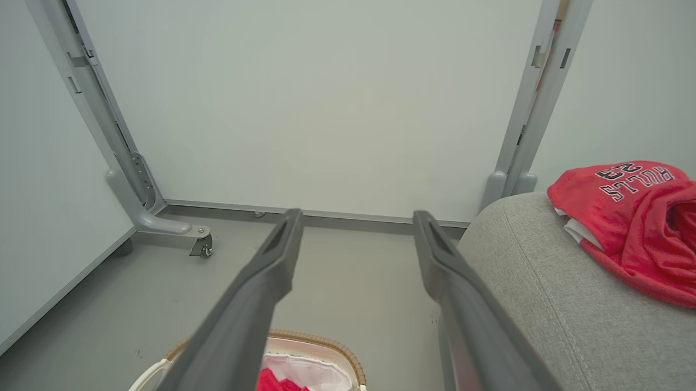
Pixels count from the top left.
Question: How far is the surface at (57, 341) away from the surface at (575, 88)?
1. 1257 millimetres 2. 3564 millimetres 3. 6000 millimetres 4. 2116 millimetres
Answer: 1. 1257 millimetres

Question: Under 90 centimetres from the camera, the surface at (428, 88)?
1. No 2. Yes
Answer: 2. Yes

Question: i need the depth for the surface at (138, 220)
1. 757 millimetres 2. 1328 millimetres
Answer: 1. 757 millimetres

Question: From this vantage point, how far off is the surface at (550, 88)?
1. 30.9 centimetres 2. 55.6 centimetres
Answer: 2. 55.6 centimetres

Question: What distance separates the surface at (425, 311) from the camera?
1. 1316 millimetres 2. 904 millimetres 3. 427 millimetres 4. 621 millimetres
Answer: 4. 621 millimetres

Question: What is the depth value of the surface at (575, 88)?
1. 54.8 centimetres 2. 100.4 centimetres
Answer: 1. 54.8 centimetres

